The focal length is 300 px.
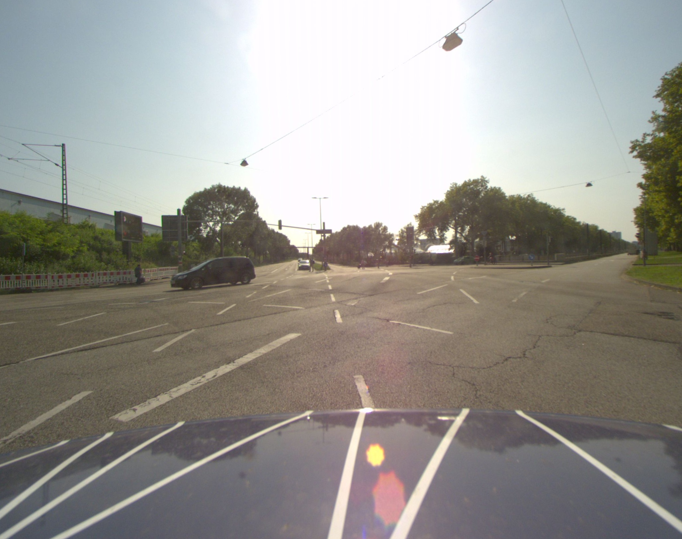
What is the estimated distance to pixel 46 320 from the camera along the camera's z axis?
30.4 ft

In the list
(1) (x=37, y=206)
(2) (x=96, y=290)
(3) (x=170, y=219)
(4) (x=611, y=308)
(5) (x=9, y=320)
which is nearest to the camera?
(4) (x=611, y=308)

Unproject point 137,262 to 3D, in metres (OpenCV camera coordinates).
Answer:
(-20.74, -0.84, 33.08)

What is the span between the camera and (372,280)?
16.0 m

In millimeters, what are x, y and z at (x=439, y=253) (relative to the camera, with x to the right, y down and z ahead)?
(19651, -3156, 58155)

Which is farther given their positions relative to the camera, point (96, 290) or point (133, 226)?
point (133, 226)

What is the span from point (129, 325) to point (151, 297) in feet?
22.9

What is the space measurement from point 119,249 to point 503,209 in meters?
56.6

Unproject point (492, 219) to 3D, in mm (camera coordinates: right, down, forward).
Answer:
(28165, -9151, 53304)

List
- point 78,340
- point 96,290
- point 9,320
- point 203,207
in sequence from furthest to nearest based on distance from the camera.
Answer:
point 203,207 → point 96,290 → point 9,320 → point 78,340

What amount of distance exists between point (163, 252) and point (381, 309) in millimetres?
39121

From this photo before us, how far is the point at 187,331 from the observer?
7138mm

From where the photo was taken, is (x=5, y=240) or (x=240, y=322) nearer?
(x=240, y=322)

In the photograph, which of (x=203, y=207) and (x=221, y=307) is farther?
(x=203, y=207)

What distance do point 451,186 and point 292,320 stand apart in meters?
66.3

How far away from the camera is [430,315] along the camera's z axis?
7744mm

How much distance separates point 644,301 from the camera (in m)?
8.79

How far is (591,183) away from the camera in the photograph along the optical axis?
2815 cm

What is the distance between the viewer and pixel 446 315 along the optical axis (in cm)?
755

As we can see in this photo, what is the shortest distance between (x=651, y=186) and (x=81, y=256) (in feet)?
142

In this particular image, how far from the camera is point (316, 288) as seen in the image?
13785 millimetres

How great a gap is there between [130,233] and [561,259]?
48.5 m

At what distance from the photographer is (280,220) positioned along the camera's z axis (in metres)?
36.1
